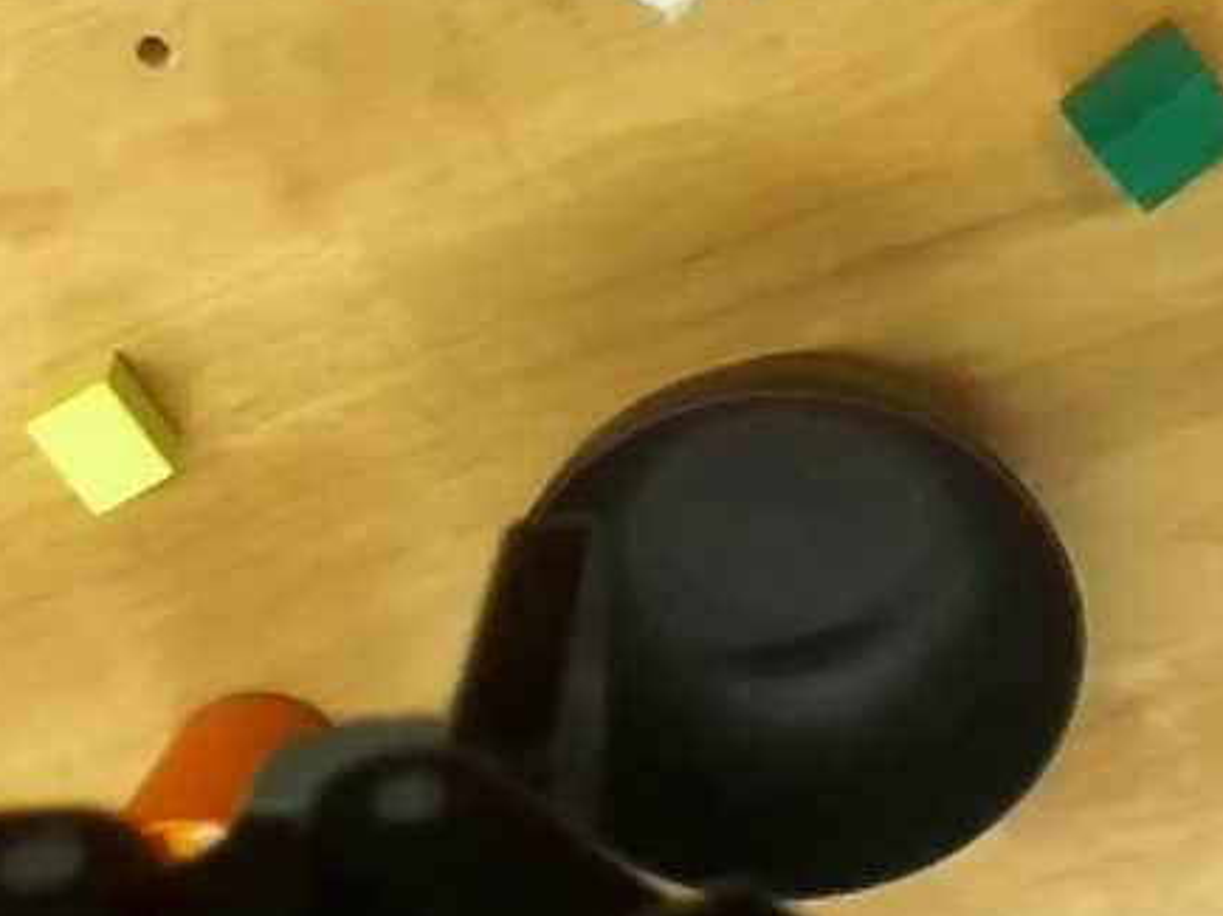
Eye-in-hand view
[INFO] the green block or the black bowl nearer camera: green block
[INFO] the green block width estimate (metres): 0.039
